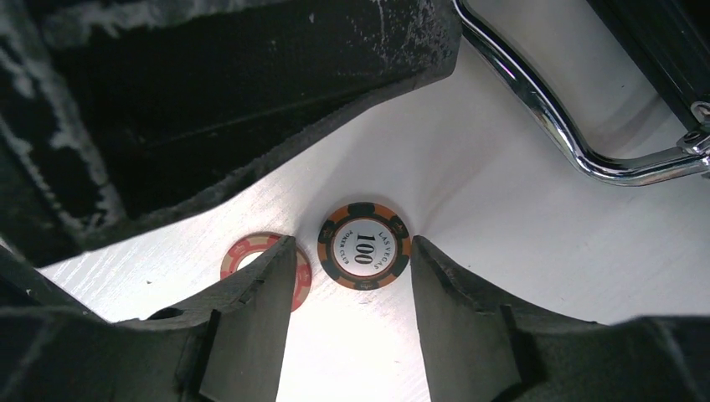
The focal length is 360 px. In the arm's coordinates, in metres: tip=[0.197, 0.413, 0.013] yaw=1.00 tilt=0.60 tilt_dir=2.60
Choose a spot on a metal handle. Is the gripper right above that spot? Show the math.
Metal handle: at (676, 162)
Going straight down, the gripper lands at: (354, 236)
Error right in the image ≈ 0.109 m
Error up in the image ≈ 0.037 m
Image right, in the arm's axes = (cos(yaw), sin(yaw)) = (cos(1.00), sin(1.00)) = (0.540, 0.841)
Image up, in the arm's axes = (-sin(yaw), cos(yaw)) = (-0.841, 0.540)
Move = error right × image right + error up × image up = 0.109 × (0.540, 0.841) + 0.037 × (-0.841, 0.540) = (0.028, 0.112) m
New position = tip + move = (0.197, 0.413) + (0.028, 0.112) = (0.225, 0.525) m
Distance to move = √(0.028² + 0.112²) = 0.115 m
Lined up (within 0.02 m)? 0.115 ≥ 0.02, so no
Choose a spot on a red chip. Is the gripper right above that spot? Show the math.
Red chip: at (257, 242)
Going straight down, the gripper lands at: (354, 236)
Error right in the image ≈ -0.041 m
Error up in the image ≈ -0.003 m
Image right, in the arm's axes = (cos(yaw), sin(yaw)) = (cos(1.00), sin(1.00)) = (0.540, 0.841)
Image up, in the arm's axes = (-sin(yaw), cos(yaw)) = (-0.841, 0.540)
Move = error right × image right + error up × image up = -0.041 × (0.540, 0.841) + (-0.003) × (-0.841, 0.540) = (-0.020, -0.036) m
New position = tip + move = (0.197, 0.413) + (-0.020, -0.036) = (0.177, 0.377) m
Distance to move = √((-0.020)² + (-0.036)²) = 0.041 m
Lined up (within 0.02 m)? 0.041 ≥ 0.02, so no
